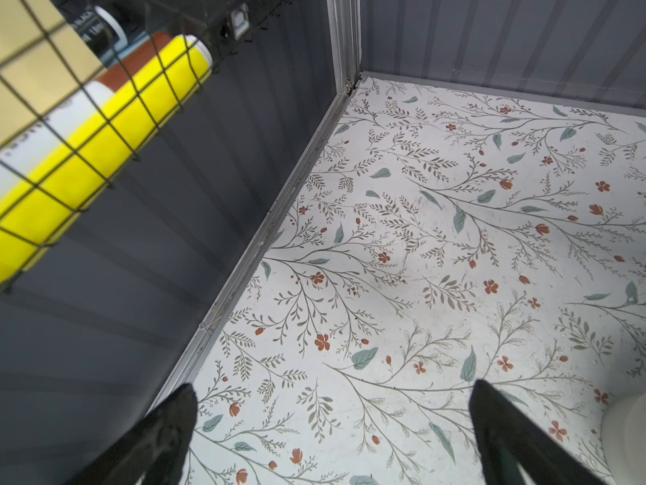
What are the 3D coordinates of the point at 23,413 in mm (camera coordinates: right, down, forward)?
(-247, 132, 230)

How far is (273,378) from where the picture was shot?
1.032 feet

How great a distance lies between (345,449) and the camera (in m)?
0.273

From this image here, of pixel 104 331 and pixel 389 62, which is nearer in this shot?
pixel 104 331

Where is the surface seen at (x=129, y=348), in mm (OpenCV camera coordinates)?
(-207, 107, 295)

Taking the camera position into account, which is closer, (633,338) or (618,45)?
(633,338)

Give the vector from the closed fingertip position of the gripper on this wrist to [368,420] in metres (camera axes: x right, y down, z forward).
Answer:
(0.045, 0.122, 0.186)

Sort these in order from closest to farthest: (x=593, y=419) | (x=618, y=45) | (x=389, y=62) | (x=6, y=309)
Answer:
1. (x=6, y=309)
2. (x=593, y=419)
3. (x=618, y=45)
4. (x=389, y=62)

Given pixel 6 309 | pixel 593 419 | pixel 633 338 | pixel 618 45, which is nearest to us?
pixel 6 309

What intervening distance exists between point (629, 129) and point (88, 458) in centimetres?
80.2

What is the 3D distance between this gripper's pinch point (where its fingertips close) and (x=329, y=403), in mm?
228

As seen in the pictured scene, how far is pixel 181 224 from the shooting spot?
0.306 meters

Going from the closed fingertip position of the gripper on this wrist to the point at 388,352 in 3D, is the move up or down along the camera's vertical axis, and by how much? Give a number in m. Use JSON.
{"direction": "down", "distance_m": 0.066}

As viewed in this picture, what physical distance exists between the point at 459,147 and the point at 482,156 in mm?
37

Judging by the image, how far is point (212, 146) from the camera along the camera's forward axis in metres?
0.313

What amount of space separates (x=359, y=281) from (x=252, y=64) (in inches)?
11.08

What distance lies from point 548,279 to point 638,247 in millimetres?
117

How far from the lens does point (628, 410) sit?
226mm

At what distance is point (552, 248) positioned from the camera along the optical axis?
331 millimetres

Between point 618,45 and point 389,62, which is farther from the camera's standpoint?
point 389,62

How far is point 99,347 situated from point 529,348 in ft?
1.439

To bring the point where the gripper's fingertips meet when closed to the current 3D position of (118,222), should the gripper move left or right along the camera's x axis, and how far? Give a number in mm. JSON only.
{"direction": "left", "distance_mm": 186}

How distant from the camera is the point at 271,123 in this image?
387 mm

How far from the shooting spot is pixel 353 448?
0.272 metres

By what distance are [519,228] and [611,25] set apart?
0.939 ft

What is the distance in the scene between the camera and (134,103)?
0.098m

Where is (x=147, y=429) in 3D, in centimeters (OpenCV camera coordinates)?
(-4.7, 4.7, 7.3)
